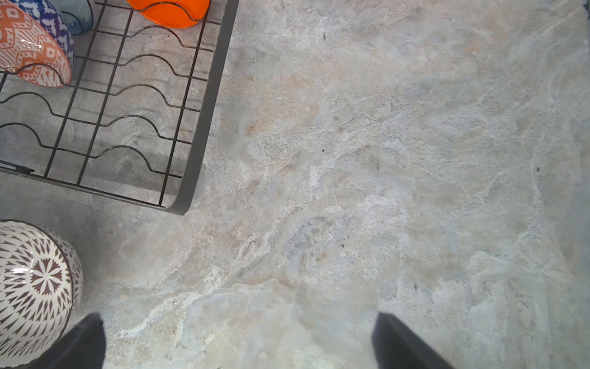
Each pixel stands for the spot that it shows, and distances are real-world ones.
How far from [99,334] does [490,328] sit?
1.158ft

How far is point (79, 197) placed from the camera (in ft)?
0.917

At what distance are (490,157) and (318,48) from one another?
0.727 ft

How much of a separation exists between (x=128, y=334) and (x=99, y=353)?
233mm

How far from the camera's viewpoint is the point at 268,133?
0.325 m

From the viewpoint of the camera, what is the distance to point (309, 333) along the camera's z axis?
29.6 centimetres

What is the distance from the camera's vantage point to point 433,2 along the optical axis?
386 mm

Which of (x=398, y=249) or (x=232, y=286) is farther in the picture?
(x=398, y=249)

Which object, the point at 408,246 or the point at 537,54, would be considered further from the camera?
the point at 537,54

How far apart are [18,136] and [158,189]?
0.184 meters

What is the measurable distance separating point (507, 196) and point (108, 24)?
0.491 meters

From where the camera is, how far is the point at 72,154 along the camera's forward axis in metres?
0.283

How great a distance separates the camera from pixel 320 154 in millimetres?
330

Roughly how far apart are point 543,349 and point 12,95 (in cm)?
59.0

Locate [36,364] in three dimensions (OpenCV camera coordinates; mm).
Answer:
(-64, 42, 62)

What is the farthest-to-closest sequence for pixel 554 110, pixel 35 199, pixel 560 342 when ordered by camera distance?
pixel 554 110 → pixel 560 342 → pixel 35 199

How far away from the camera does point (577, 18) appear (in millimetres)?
405

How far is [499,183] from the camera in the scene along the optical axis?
35.3 centimetres

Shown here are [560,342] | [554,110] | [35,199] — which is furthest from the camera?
[554,110]

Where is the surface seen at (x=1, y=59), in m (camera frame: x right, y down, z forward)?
(-0.327, -0.131, 0.255)

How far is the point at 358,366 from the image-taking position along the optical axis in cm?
29.9

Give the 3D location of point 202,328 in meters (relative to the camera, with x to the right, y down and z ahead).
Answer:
(-0.094, 0.134, 0.280)
